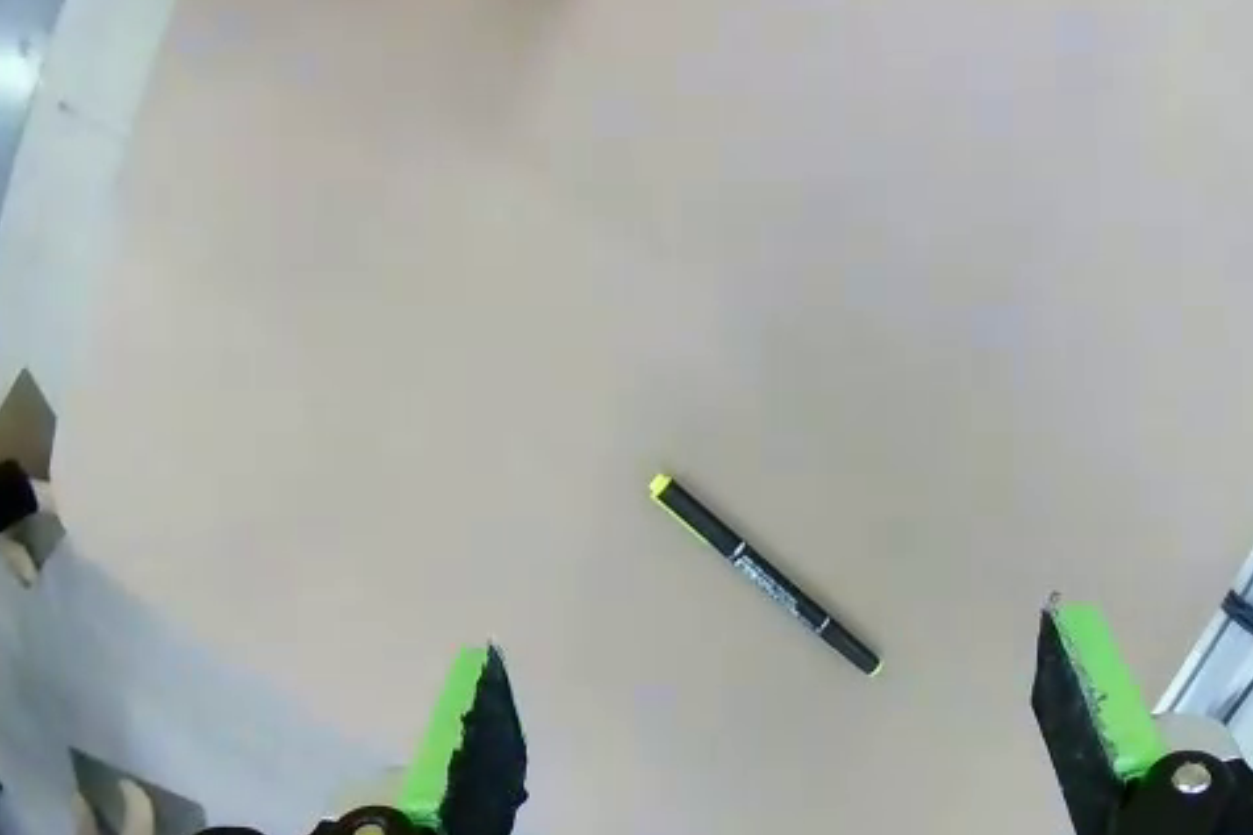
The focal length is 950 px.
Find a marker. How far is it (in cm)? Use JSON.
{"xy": [662, 491], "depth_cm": 41.2}
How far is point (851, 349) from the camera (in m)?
0.401
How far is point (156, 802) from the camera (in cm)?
158.0
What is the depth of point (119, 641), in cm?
152.0
